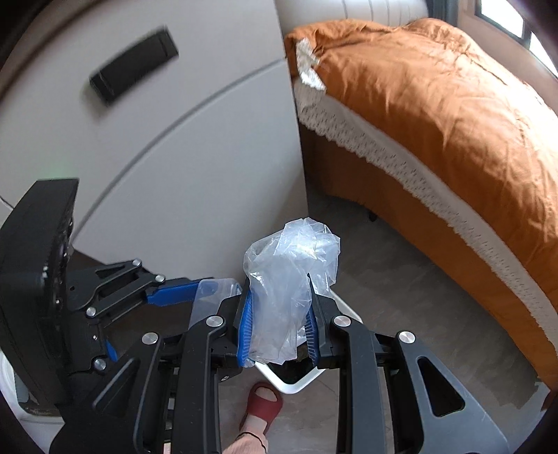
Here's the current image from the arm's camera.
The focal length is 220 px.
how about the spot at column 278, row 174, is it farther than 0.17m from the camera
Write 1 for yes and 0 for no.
1

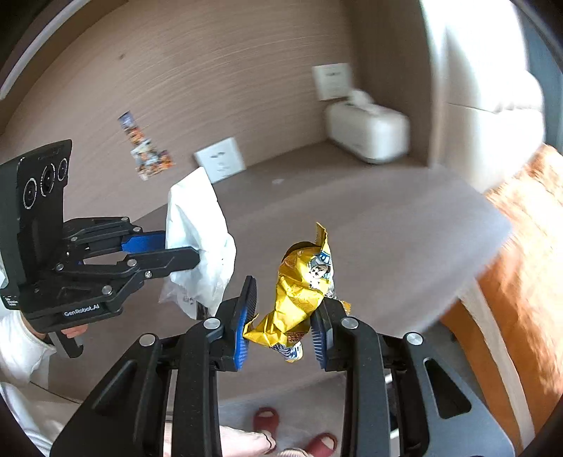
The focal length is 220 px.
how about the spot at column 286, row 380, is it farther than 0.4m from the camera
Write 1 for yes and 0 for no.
0

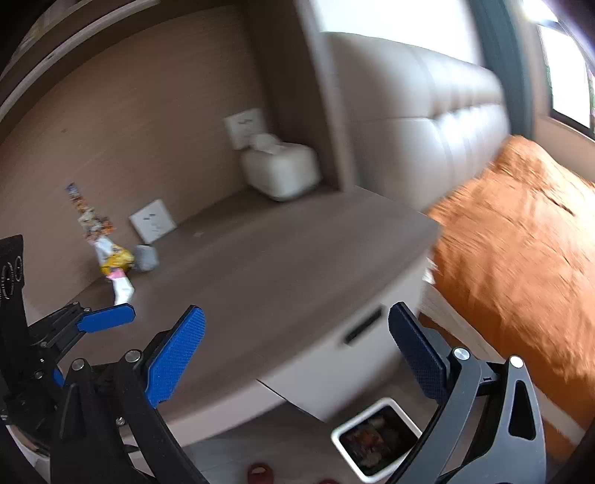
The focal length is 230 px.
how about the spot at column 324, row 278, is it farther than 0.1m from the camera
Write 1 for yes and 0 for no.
1

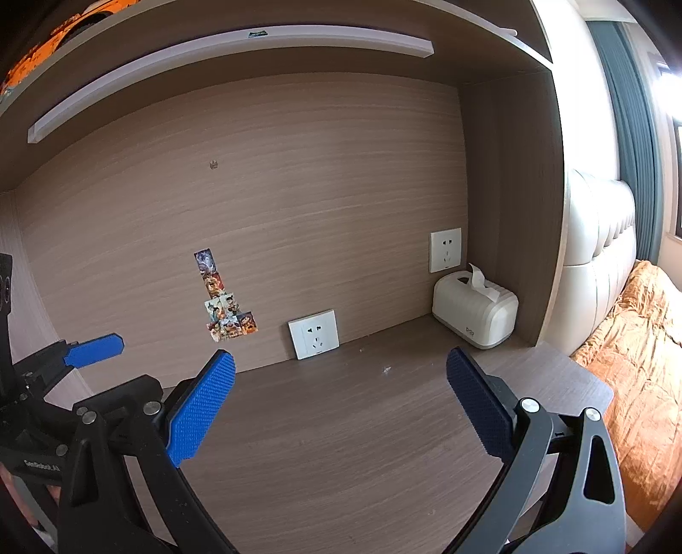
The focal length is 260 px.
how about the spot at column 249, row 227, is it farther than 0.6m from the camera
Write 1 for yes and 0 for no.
0

